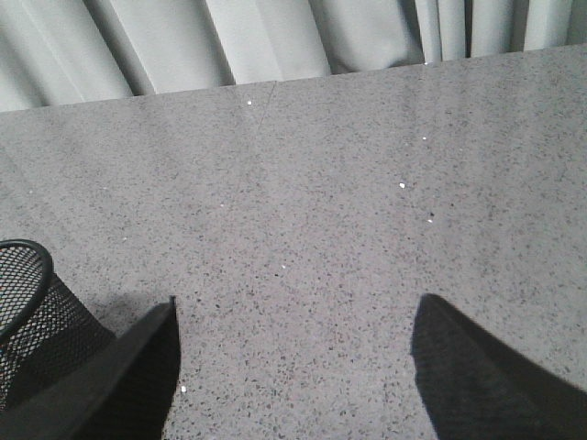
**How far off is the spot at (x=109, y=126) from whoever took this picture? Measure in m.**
0.592

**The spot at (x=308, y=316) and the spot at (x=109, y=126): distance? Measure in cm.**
41.8

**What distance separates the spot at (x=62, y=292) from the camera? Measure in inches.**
11.0

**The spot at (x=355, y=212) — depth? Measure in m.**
0.383

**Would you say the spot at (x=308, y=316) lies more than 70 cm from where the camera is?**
No.

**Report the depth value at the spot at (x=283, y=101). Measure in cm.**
54.5

